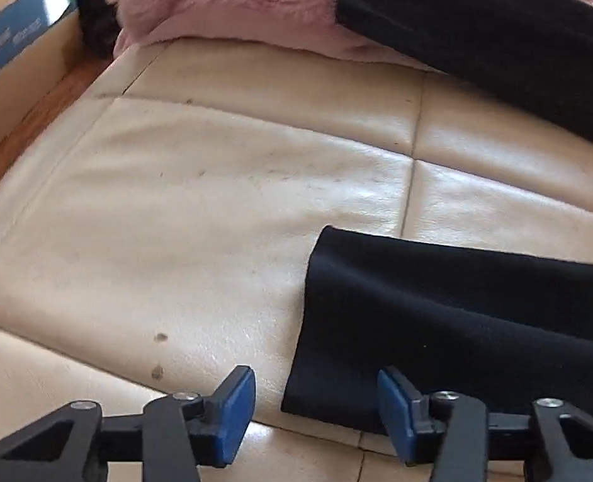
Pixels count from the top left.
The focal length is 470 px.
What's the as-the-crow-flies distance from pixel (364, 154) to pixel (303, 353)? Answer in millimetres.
About 136 mm

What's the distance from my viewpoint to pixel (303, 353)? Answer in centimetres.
About 18.5 cm

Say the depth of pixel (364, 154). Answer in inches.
About 10.7 in

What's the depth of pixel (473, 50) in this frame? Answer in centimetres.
About 32.3 cm

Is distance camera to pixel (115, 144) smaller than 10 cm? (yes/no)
No

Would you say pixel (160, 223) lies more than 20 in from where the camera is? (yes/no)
No

